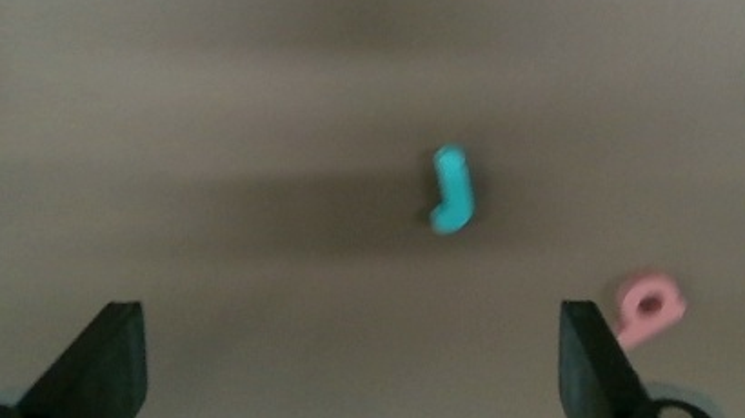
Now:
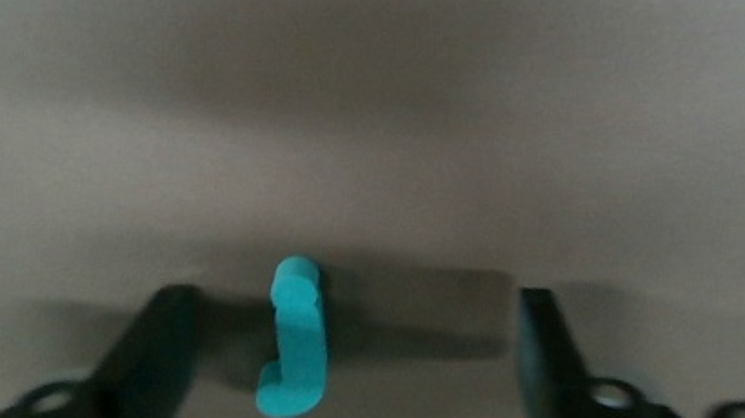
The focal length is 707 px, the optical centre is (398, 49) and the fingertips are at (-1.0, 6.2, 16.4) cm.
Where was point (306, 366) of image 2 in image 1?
[460, 201]
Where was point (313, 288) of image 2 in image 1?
[460, 159]
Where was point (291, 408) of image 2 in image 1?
[459, 221]
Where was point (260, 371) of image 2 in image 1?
[432, 210]
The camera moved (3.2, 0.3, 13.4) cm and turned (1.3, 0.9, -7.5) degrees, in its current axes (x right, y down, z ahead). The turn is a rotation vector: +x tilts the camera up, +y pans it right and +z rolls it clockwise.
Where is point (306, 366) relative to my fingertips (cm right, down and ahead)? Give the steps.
Same point in image 1: (460, 201)
Lens distortion: small
With the camera's turn undone = (460, 201) rotated by (-1.3, -0.9, 7.5) degrees = (428, 224)
Disparity in y = 224 − 366 = -142 px
Pixels from centre = 224 − 49 = 175 px
Depth = (focal length × move down − pixels from centre × move ahead) ÷ disparity = (707 × 0.3 − 175 × 13.4) ÷ (-142) = (212.1 − 2345) ÷ (-142) = -2132.9 ÷ (-142) = 15.0 cm
Right of the camera = (x − centre x) × depth ÷ focal length = (306 − 398) × 15.0 ÷ 707 = -2.0 cm
Down from the camera = (y − centre y) × depth ÷ focal length = (366 − 49) × 15.0 ÷ 707 = 6.7 cm
From the fingertips = (right, down, depth) − fingertips = (-2.0, 6.7, 15.0) − (-1.0, 6.2, 16.4) = (-1.0, 0.5, -1.4) cm
Between the fingers? yes
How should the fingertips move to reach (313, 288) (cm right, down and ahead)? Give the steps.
Same point in image 1: (460, 159)
Lens distortion: small
With the camera's turn undone = (460, 159) rotated by (-1.3, -0.9, 7.5) degrees = (433, 182)
Disparity in x = 433 − 313 = 120 px
Pixels from centre = 433 − 398 = 35 px
Depth = (focal length × move right − pixels from centre × move ahead) ÷ disparity = (707 × 3.2 − 35 × 13.4) ÷ 120 = (2262.4 − 469) ÷ 120 = 1793.4 ÷ 120 = 14.9 cm
Right of the camera = (x − centre x) × depth ÷ focal length = (313 − 398) × 14.9 ÷ 707 = -1.8 cm
Down from the camera = (y − centre y) × depth ÷ focal length = (288 − 49) × 14.9 ÷ 707 = 5.0 cm
From the fingertips = (right, down, depth) − fingertips = (-1.8, 5.0, 14.9) − (-1.0, 6.2, 16.4) = (-0.8, -1.2, -1.5) cm
Between the fingers? maybe
